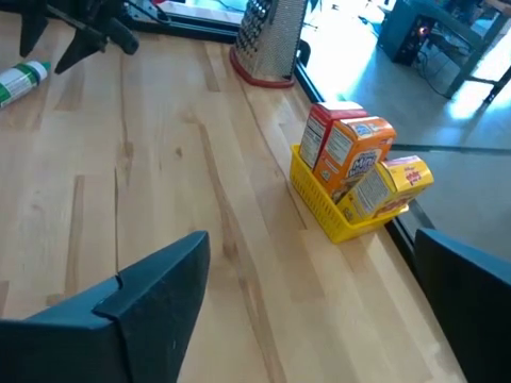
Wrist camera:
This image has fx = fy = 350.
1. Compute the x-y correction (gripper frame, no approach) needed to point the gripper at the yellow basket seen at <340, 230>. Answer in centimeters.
Aligning the claw with the yellow basket seen at <340, 230> in gripper coordinates takes 5.6 cm right and 14.8 cm down.
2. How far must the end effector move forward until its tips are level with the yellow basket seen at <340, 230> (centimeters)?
Around 29.6 cm to go.
